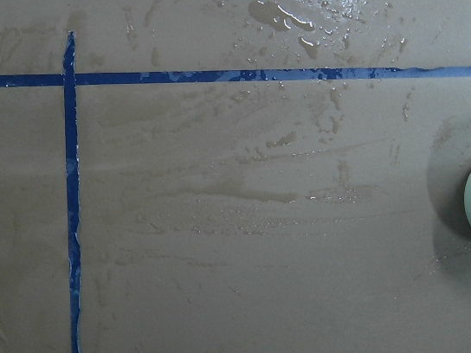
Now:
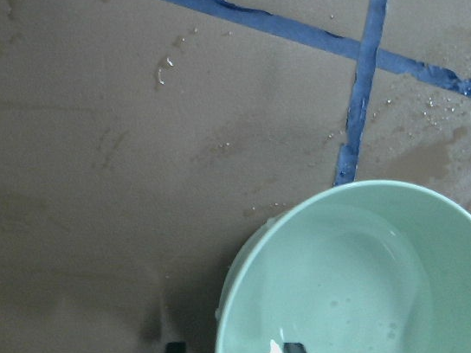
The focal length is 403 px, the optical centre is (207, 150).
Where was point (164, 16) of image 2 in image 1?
[399, 85]
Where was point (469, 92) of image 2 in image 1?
out of view
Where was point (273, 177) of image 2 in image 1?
[468, 145]
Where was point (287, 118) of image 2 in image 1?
[466, 115]
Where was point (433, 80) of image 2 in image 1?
out of view
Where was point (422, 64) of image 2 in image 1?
out of view
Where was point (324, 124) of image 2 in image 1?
out of view
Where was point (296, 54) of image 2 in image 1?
[461, 83]
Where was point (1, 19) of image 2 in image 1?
[333, 111]
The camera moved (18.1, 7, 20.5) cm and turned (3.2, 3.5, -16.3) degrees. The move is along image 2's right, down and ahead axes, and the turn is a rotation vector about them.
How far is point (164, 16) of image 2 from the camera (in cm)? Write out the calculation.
Match in image 1: (399, 85)
Lens distortion: small
With the camera's turn undone = (399, 85) rotated by (-3.2, -3.5, 16.3) degrees = (376, 160)
Shift in x = 376 - 164 = 212 px
Pixels from centre = 376 - 207 = 169 px
Depth = (focal length · move right - pixels from centre · move ahead) / shift = (403 · 18.1 - 169 · 20.5) / 212 = (7294.3 - 3464.5) / 212 = 3829.8 / 212 = 18.1 cm
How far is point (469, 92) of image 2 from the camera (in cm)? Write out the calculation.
Match in image 1: out of view, so can't triangulate
Estimated depth ≈ 20.7 cm
